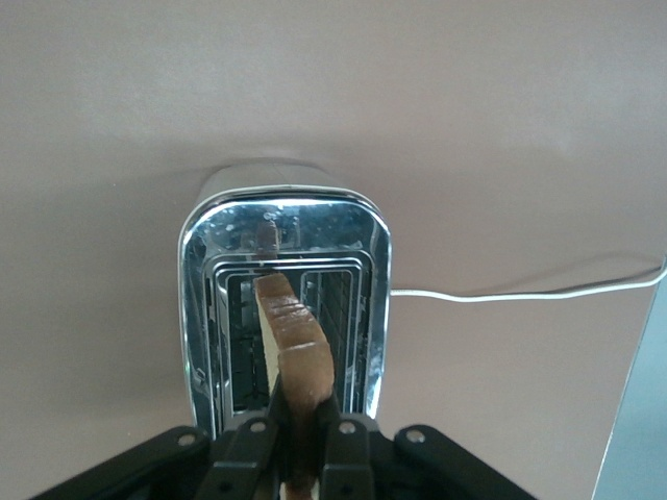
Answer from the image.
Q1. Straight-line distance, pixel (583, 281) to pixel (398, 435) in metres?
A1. 0.591 m.

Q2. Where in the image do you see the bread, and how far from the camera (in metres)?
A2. (295, 349), 0.143 m

